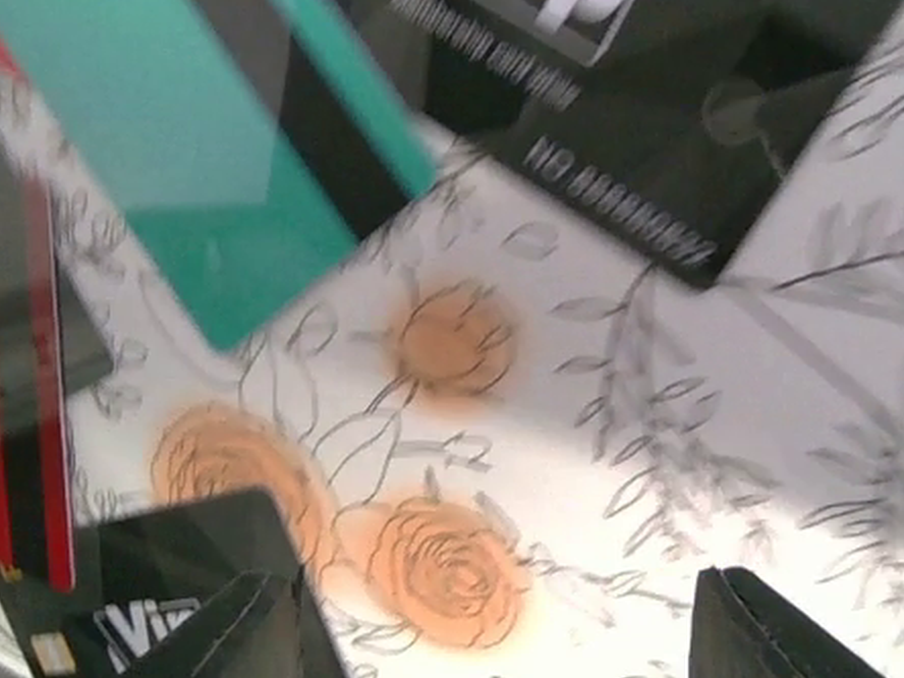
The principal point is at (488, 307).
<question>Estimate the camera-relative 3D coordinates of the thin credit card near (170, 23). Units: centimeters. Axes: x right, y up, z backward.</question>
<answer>(-4.9, 4.4, -13.4)</answer>
